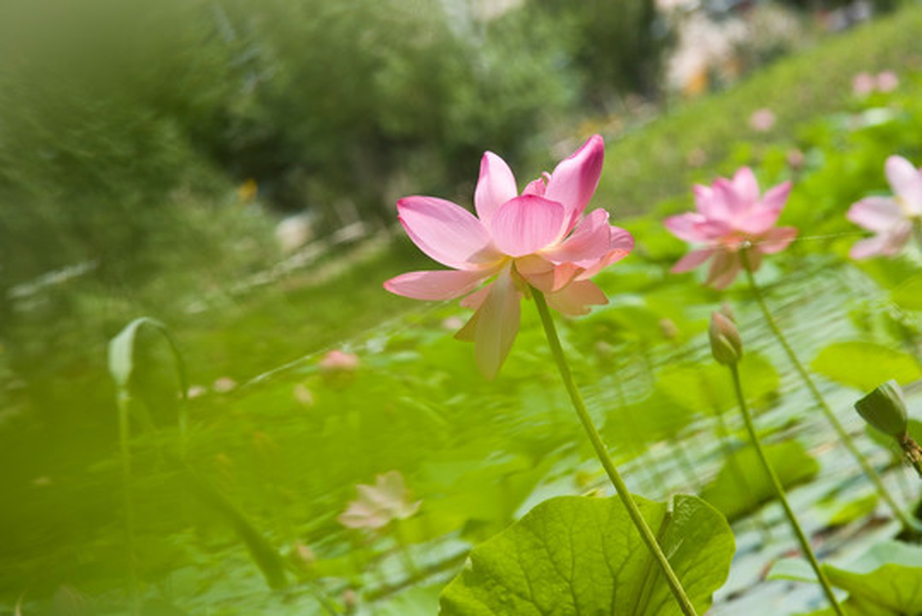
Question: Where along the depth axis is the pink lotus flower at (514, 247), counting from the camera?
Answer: 93.3 cm

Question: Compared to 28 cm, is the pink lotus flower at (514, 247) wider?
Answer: no

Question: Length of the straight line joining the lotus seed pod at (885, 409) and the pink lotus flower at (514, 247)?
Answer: 32.6 cm

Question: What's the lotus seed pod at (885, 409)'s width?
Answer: 4.2 cm

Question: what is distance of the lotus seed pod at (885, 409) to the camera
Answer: 97.4 cm

